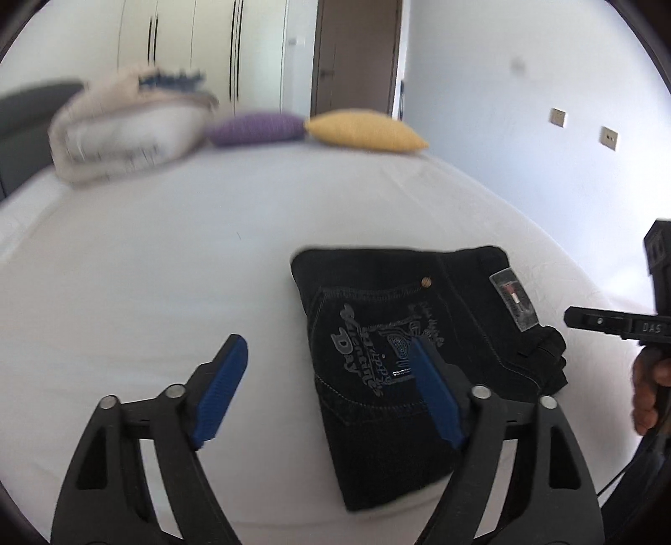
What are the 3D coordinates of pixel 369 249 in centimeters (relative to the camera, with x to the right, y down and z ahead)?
(5.3, -2.7, 33.0)

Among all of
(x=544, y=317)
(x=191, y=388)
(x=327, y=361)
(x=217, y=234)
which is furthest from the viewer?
(x=217, y=234)

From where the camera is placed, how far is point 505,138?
1238 mm

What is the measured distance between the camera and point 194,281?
31.5cm

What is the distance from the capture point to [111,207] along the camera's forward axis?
0.516 metres

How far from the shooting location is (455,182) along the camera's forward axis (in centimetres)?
67.6

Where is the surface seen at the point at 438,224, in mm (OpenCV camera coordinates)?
(214, -88, 468)

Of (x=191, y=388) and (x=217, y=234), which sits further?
(x=217, y=234)

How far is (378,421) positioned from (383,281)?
0.522 ft

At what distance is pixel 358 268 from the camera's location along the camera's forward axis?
11.81 inches

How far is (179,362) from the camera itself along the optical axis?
219 millimetres

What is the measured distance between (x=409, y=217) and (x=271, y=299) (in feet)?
1.057

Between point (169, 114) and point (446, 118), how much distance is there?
212.9 centimetres

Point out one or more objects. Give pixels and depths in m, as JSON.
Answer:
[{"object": "dark pants", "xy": [403, 336], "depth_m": 0.237}, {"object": "white bed", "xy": [168, 273], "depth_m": 0.324}]

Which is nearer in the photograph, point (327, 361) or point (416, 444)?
point (416, 444)

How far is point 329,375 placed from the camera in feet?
0.643

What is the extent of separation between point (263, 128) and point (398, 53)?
261.0 cm

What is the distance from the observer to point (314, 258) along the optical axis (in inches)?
12.27
